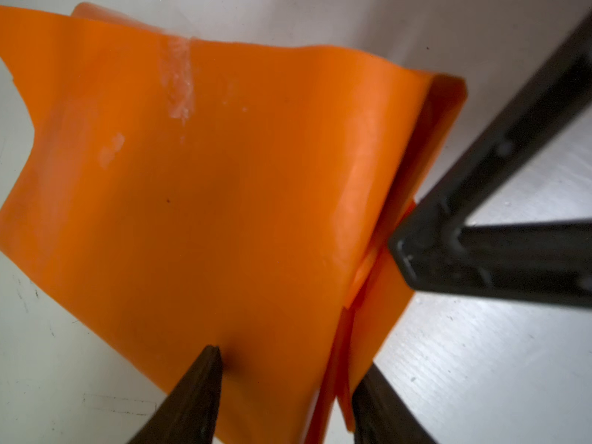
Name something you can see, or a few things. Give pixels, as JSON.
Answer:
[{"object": "clear tape strip", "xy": [180, 77]}]

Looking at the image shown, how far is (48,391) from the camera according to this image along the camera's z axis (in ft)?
0.805

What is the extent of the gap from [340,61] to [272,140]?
0.029 metres

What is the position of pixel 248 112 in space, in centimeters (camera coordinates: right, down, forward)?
(-1.7, -3.6, 8.6)

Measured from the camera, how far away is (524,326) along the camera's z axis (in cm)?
13.2

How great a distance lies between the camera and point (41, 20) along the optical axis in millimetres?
119

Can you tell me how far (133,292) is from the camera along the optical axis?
4.62 inches

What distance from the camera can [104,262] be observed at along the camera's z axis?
0.416 feet

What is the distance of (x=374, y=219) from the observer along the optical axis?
7.6cm

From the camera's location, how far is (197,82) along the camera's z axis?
0.094 m

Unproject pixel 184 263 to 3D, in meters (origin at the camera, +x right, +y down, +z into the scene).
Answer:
(-0.048, 0.017, 0.103)

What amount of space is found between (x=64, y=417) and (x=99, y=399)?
0.196ft

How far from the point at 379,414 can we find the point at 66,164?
174 millimetres

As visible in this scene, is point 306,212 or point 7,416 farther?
point 7,416

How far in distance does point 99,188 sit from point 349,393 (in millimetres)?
142

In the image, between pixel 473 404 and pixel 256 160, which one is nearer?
pixel 256 160

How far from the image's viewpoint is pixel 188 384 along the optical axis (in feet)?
0.235

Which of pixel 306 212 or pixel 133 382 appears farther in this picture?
pixel 133 382
